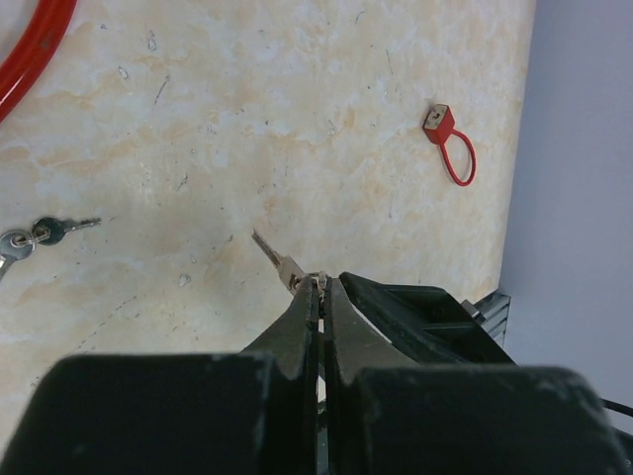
If I wanted my jaws lined up with the small key at (57, 228), how far would I slide sideways? Answer in a sentence.
Laterally, the small key at (57, 228) lies away from the gripper tips by 13.9 cm left.
Along the tool's pointing axis, how far past the tip is the small key at (57, 228)? Answer in a sentence.
Moving straight along its axis, the tool tip reaches the level of the small key at (57, 228) after 5.0 cm.
